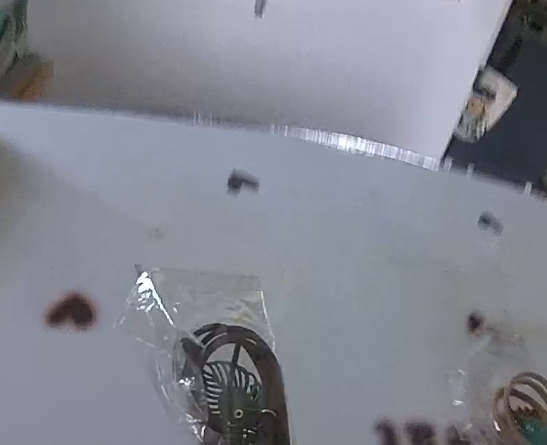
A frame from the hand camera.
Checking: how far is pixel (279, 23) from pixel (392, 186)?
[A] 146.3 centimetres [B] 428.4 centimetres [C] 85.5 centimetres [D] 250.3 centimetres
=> C
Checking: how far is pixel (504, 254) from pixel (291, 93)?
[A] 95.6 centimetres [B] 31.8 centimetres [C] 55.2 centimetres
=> A
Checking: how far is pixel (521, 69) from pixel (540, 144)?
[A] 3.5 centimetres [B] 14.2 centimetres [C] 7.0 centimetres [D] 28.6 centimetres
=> D
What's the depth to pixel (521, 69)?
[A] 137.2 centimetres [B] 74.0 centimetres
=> A
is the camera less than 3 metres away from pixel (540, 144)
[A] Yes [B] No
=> A
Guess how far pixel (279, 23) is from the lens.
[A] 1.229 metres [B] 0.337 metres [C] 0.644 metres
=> A
